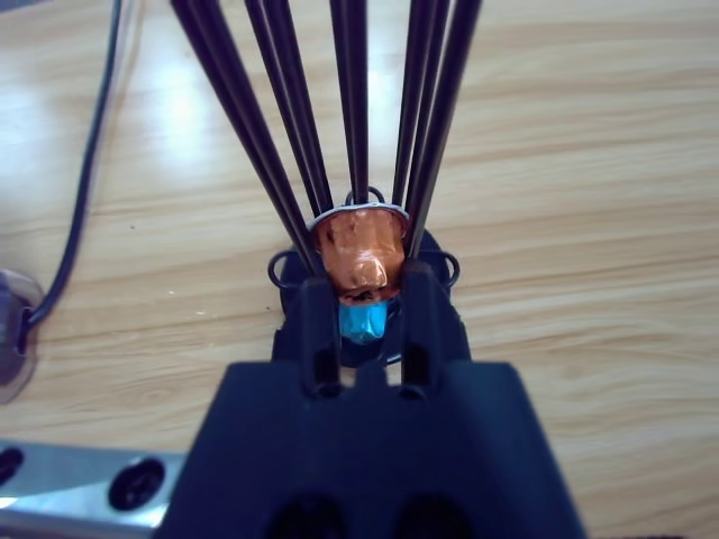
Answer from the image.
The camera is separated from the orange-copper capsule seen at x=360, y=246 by 4.2 inches.
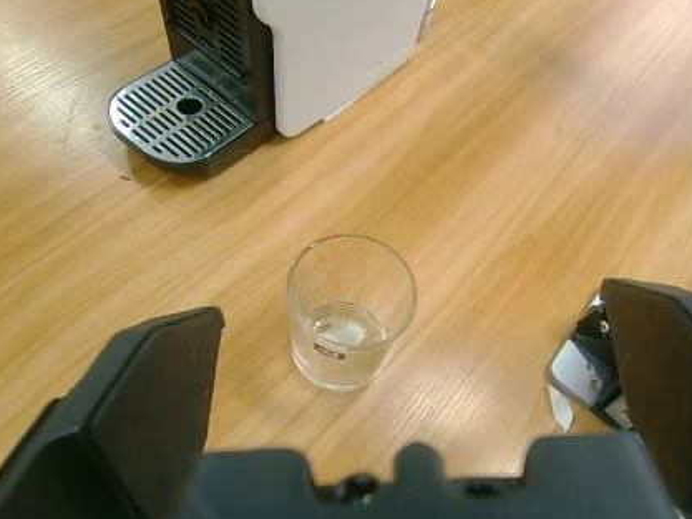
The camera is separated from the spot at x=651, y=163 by 19.1 inches.
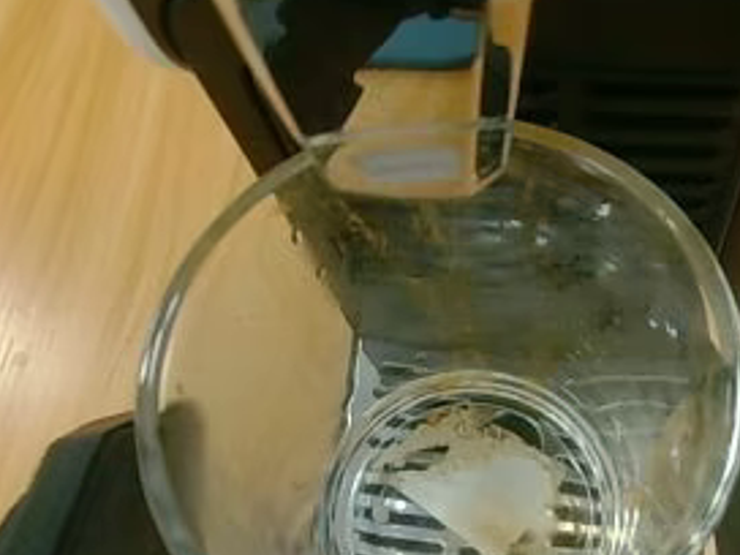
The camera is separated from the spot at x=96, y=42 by 12.0 inches.
